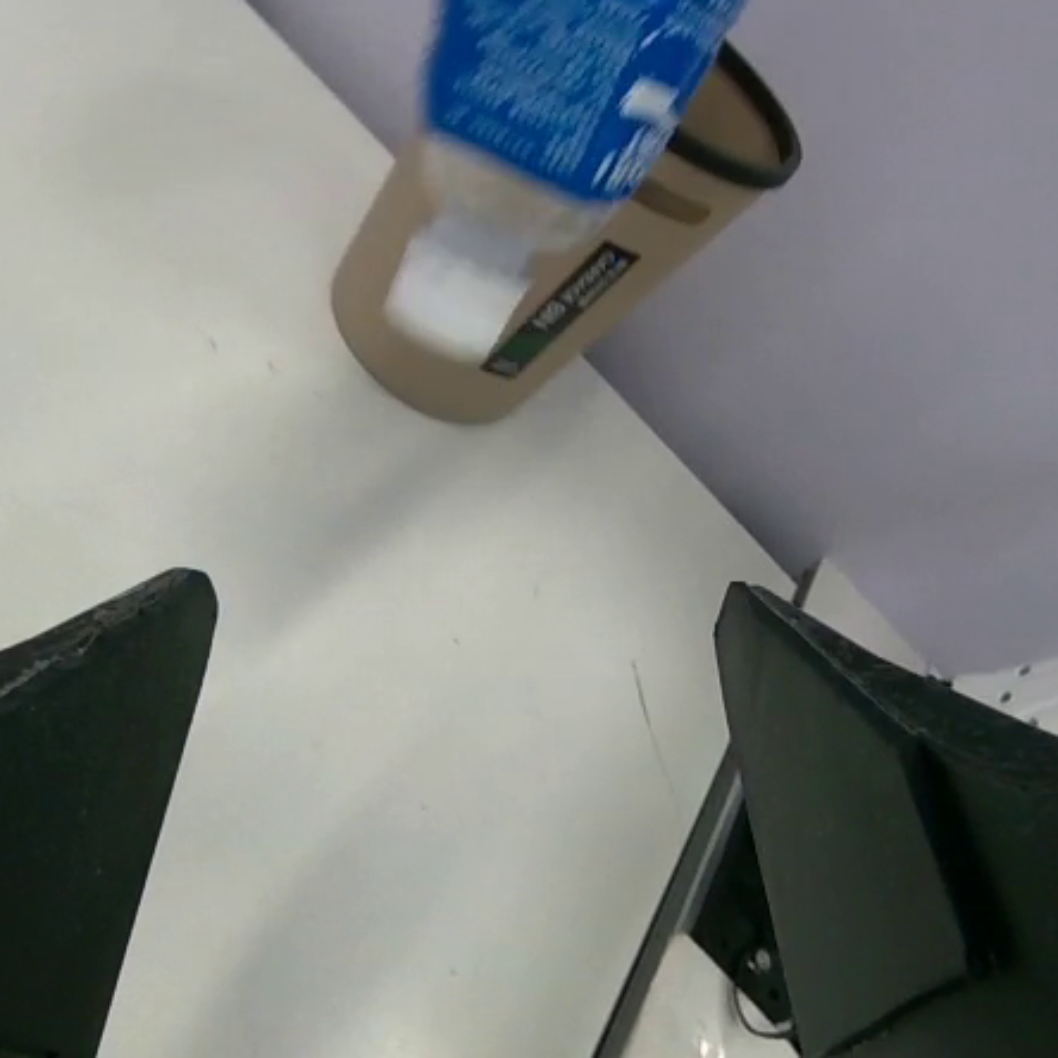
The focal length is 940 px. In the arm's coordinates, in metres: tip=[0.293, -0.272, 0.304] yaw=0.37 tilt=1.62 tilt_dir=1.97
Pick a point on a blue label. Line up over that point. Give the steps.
Blue label: pixel (584, 22)
Where the gripper would land: (36, 1001)
Offset right in the picture: about -0.006 m, ignoring height (the point only appears right of the landing spot because of the viewpoint)
Offset up in the picture: about 0.112 m
Picture right, in the arm's axes = (cos(yaw), sin(yaw)) = (cos(0.37), sin(0.37)) = (0.932, 0.362)
Picture up, in the arm's axes = (-sin(yaw), cos(yaw)) = (-0.362, 0.932)
Move = offset right * picture right + offset up * picture up = -0.006 * (0.932, 0.362) + 0.112 * (-0.362, 0.932) = (-0.046, 0.102) m
Target = tip + move = (0.293, -0.272) + (-0.046, 0.102) = (0.247, -0.170) m
Length of the move = sqrt((-0.046)^2 + 0.102^2) = 0.112 m
Lined up before the move (within 0.02 m)? 0.112 >= 0.02, so no
